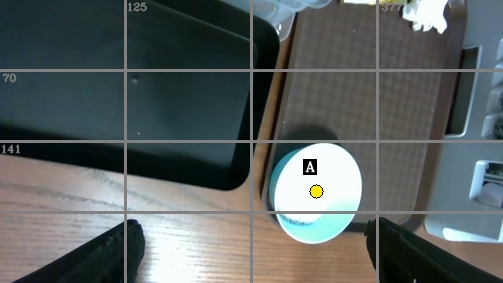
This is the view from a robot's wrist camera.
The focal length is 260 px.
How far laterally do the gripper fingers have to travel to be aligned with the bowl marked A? 3.2 in to the right
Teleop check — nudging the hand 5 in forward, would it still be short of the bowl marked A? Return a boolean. True
